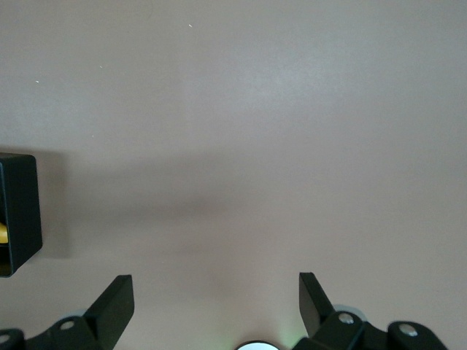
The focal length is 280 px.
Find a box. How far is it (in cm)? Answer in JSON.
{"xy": [19, 211], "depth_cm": 55.8}
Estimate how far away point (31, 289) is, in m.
0.685
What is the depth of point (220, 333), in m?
0.704
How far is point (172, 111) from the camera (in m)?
0.588
